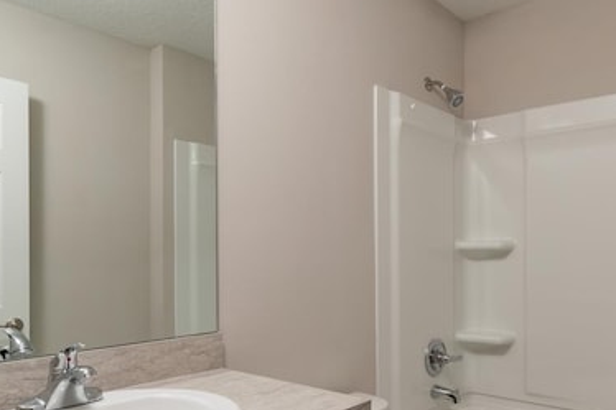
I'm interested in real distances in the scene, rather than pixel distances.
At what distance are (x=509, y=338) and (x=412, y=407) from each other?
57cm

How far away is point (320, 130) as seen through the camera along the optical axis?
1.78 meters

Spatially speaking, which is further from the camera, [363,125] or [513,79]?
[513,79]

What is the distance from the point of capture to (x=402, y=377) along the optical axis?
1.95m

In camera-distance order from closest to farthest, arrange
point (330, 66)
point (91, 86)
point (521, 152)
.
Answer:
point (91, 86) → point (330, 66) → point (521, 152)

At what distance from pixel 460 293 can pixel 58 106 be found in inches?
72.0

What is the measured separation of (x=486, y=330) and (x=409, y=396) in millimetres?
563

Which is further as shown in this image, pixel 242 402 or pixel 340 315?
pixel 340 315

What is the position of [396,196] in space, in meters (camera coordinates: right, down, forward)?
(0.37, -0.03, 2.01)

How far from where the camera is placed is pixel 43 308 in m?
1.15

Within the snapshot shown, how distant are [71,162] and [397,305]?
4.10 feet

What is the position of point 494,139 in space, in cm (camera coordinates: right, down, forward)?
(92, -32, 232)

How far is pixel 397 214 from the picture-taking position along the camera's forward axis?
200 centimetres

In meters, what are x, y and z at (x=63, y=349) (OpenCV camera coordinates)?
(-0.49, 0.30, 1.09)

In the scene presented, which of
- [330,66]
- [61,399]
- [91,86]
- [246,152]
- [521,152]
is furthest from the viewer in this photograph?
[521,152]

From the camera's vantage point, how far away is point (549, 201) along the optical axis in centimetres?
209

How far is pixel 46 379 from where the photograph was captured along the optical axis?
3.63ft

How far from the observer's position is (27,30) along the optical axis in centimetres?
120

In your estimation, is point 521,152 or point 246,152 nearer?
point 246,152

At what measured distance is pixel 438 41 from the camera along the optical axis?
2.40 meters

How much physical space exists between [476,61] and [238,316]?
1851 mm

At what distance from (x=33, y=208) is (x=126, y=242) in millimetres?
211

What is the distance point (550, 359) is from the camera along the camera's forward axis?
2.02 m
